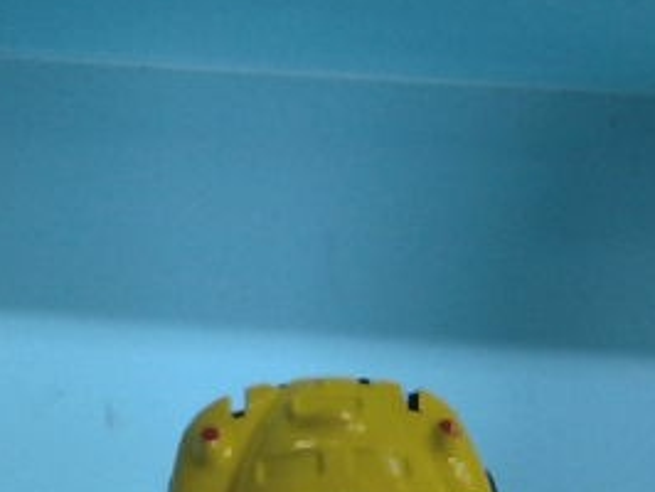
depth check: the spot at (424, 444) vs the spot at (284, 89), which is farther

spot at (284, 89)

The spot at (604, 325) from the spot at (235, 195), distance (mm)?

89

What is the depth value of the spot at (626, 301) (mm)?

260

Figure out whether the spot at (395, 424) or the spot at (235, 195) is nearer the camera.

spot at (395, 424)

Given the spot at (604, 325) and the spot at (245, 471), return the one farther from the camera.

spot at (604, 325)

